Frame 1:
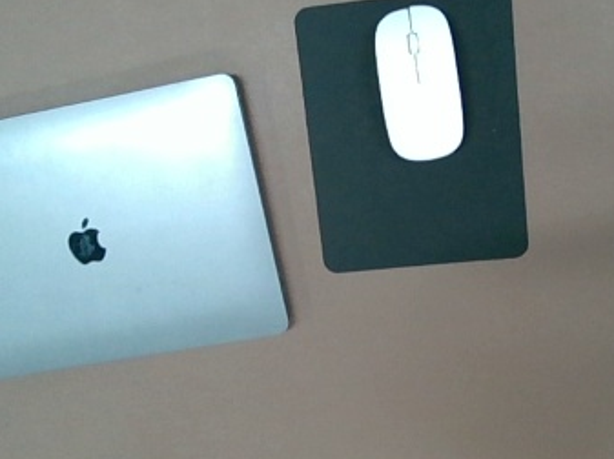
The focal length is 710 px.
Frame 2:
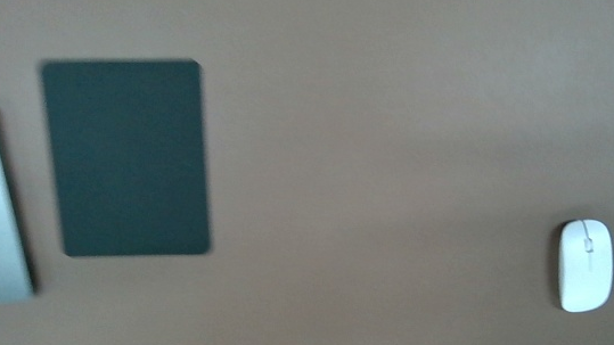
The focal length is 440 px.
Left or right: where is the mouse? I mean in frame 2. right
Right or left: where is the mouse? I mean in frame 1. right
